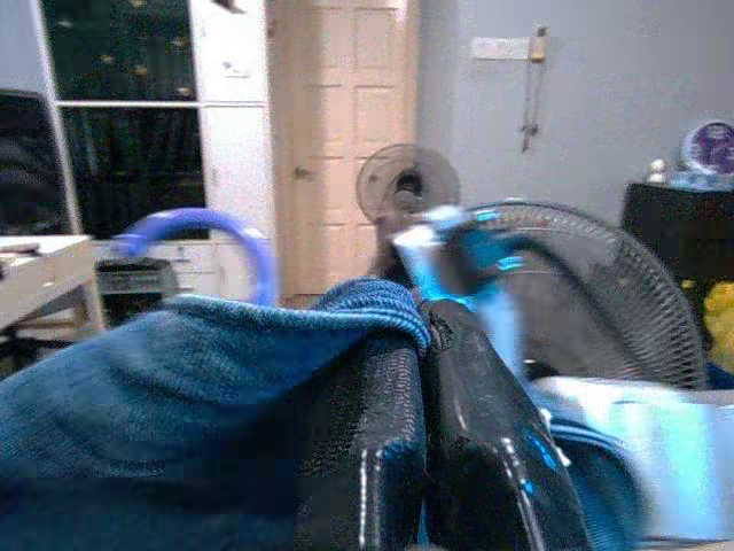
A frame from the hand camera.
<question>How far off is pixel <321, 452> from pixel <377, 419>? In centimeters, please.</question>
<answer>0.9cm</answer>
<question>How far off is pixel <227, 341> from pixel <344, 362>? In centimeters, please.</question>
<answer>1.9cm</answer>
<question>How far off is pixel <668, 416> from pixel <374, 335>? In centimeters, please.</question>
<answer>19.8cm</answer>
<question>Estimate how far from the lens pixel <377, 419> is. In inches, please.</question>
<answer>2.4in</answer>
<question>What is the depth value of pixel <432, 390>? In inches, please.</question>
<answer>2.7in</answer>
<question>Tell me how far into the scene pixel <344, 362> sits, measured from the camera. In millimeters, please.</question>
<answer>73mm</answer>
